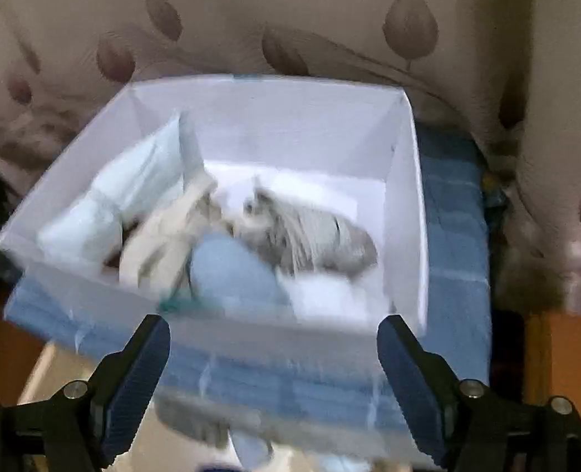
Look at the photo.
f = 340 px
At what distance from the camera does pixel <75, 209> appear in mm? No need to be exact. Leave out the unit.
234
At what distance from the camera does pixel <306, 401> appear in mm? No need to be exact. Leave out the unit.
225
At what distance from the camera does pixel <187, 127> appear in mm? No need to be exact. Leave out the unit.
276
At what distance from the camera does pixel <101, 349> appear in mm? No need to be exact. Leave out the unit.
250
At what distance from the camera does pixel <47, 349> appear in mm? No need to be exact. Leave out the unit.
317
